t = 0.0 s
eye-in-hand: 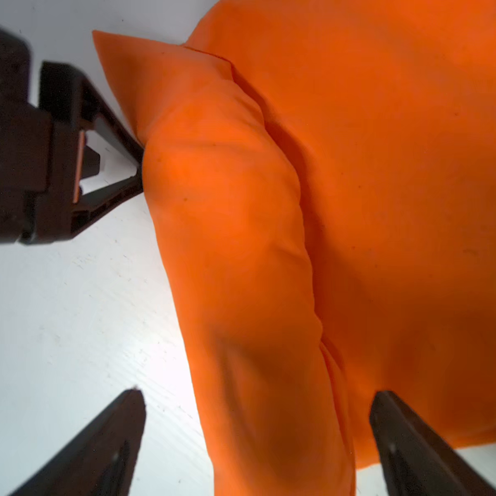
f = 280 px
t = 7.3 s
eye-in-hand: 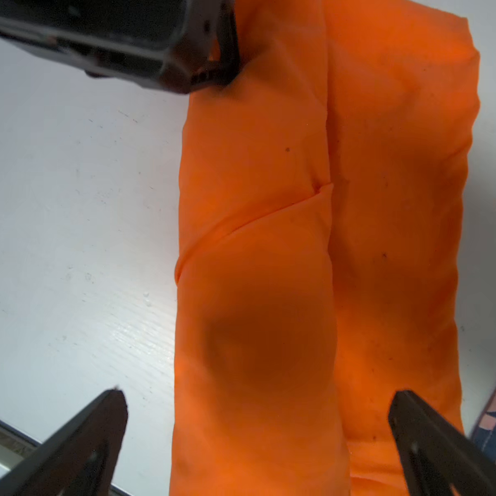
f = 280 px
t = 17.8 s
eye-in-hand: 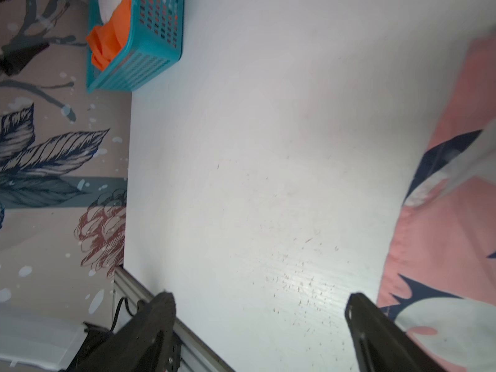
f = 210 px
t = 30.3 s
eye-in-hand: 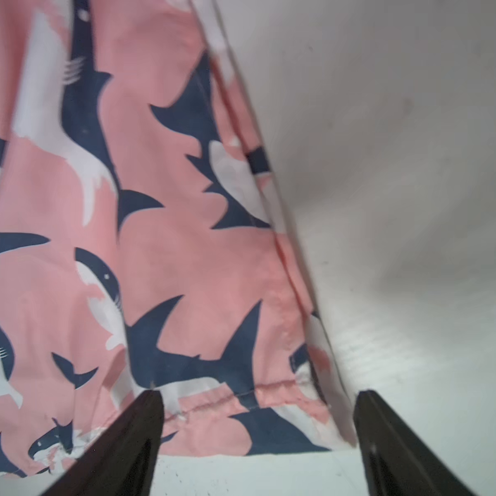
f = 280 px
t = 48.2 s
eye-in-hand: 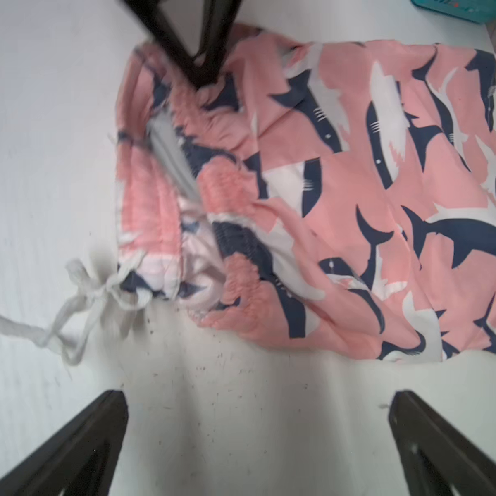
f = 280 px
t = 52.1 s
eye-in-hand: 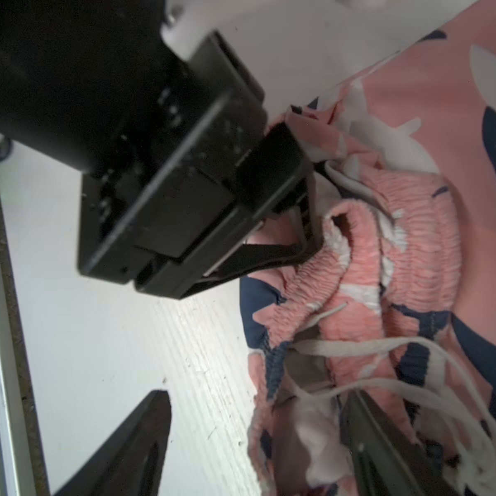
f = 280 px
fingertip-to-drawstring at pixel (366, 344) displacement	Right by 5 cm, up by 0 cm, forward by 3 cm.
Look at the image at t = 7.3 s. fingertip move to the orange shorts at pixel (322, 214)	Right by 3 cm, up by 3 cm, forward by 8 cm.
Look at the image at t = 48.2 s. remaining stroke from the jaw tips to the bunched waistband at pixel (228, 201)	9 cm.
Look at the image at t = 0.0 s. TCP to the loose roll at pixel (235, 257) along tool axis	5 cm.
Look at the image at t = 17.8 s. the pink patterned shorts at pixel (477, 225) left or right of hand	Right.
